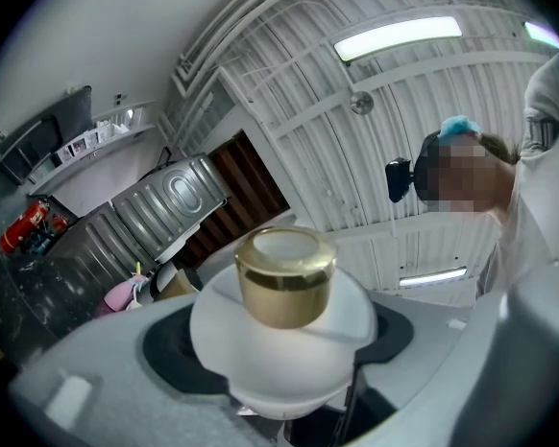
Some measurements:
Distance of the point at x=180, y=274 relative to the point at x=301, y=156?
(1) 183 centimeters (2) 342 centimeters
-> 1
Identify whichever of the point at x=180, y=274 and the point at x=385, y=255 lies farther from the camera.
(1) the point at x=180, y=274 (2) the point at x=385, y=255
-> 2
What's the range from the camera to the point at x=253, y=176?
(1) 384 centimeters (2) 198 centimeters (3) 103 centimeters
-> 2
